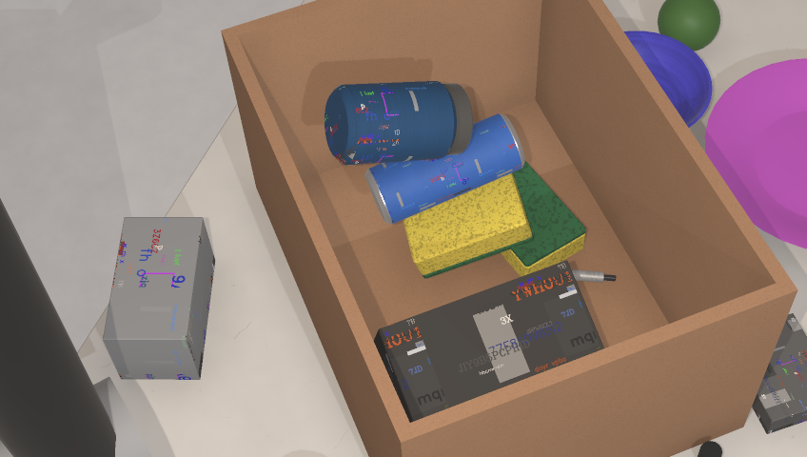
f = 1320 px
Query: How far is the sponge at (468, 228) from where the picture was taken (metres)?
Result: Its depth is about 1.167 m.
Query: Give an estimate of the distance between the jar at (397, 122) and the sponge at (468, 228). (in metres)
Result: Somewhere around 0.145 m.
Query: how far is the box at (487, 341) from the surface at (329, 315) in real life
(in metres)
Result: I get 0.134 m.
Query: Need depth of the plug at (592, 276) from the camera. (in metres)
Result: Roughly 1.183 m.
